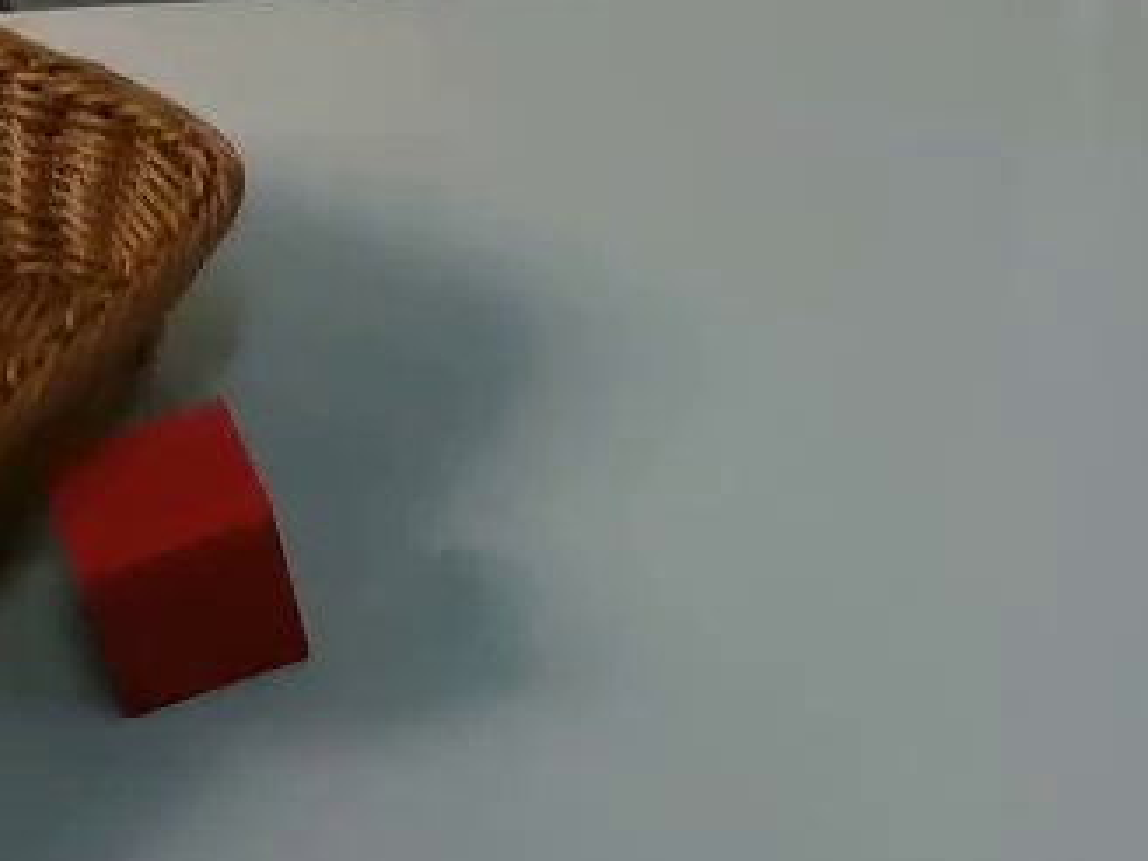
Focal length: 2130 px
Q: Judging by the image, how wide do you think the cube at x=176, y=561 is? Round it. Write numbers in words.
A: five centimetres
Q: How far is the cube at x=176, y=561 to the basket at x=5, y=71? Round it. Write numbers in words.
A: nineteen centimetres
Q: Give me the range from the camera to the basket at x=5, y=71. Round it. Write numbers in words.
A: fifty-nine centimetres
